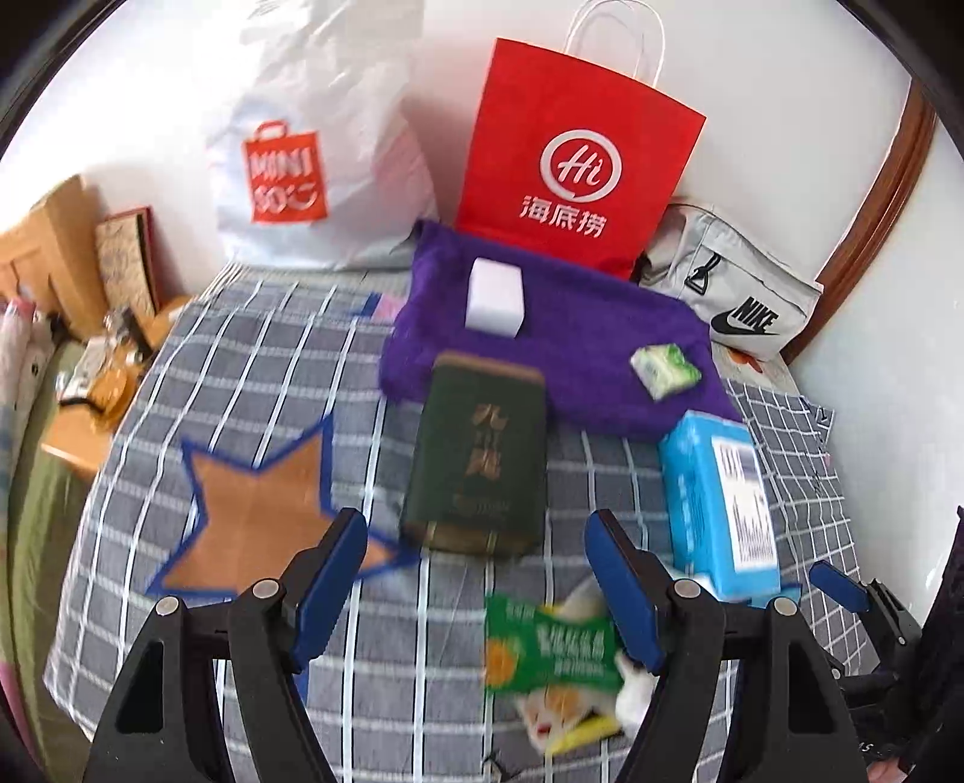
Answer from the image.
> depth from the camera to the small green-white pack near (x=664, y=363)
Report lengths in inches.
approx. 13.4 inches
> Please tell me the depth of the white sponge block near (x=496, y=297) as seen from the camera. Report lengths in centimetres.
approx. 33.3 centimetres
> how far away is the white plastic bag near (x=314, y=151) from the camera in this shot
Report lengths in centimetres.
approx. 21.8 centimetres
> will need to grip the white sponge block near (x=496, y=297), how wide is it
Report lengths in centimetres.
approx. 5.4 centimetres
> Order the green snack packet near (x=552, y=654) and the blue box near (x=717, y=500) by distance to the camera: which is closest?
the green snack packet
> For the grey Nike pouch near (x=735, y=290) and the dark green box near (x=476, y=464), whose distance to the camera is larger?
the grey Nike pouch
